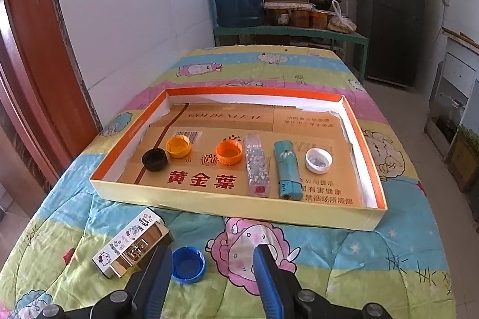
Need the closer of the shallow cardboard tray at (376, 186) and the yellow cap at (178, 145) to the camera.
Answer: That would be the shallow cardboard tray.
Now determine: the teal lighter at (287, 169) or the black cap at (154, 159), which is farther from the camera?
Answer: My answer is the black cap.
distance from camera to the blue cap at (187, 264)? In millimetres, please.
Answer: I'd say 189 mm.
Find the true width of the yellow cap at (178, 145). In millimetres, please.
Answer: About 31 mm, judging by the image.
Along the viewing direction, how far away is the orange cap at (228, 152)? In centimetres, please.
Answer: Maybe 27.6 cm.
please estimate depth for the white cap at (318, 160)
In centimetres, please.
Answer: It's about 25.2 cm away.
